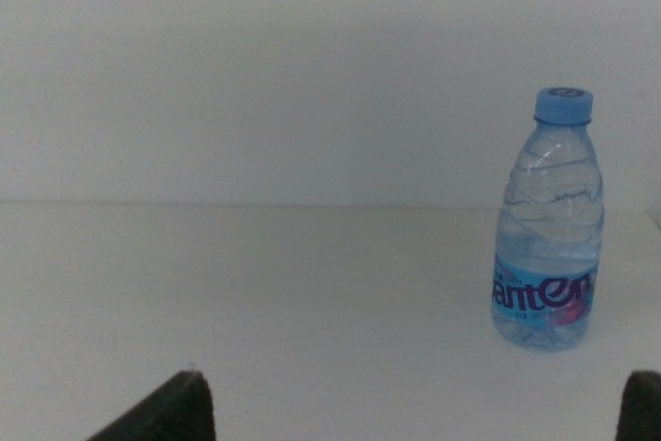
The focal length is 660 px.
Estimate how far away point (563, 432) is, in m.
0.382
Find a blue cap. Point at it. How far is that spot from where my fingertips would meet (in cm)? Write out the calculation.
Where the fingertips would meet: pixel (417, 420), depth ≈ 11.9 cm
Blue cap: pixel (565, 103), depth ≈ 37.8 cm
Forward = object depth − fingertip depth = 37.8 − 11.9 = 25.9 cm
Right of the fingertips ≈ 9.8 cm
Down from the fingertips ≈ -11.2 cm
Distance = √(forward² + right² + down²) = √(25.9² + 9.8² + (-11.2)²) = 29.9 cm
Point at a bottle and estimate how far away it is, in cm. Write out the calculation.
Location: (548, 235)
Edge pixels: (536, 349), (565, 88)
Size in the image = √((565 − 536)² + (349 − 88)²) = 263 px
Actual size ≈ 16.8 cm
Distance = focal length × actual size / size in the image = 660 × 16.8 / 263 = 42.2 cm
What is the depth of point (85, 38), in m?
0.592
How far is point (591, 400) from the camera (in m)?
0.406
